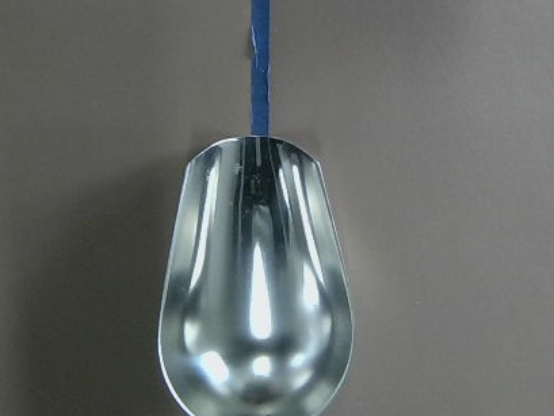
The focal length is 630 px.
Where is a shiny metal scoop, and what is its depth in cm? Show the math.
Position in the image: (256, 336)
Endpoints: (167, 276), (348, 302)
Apparent size = sqrt((348 - 167)**2 + (302 - 276)**2) = 183 px
Real size ~ 9.3 cm
Depth = focal length * real size / apparent size = 630 * 9.3 / 183 = 32.0 cm
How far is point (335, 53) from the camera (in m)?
0.344
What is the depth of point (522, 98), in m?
0.352
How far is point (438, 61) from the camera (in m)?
0.348
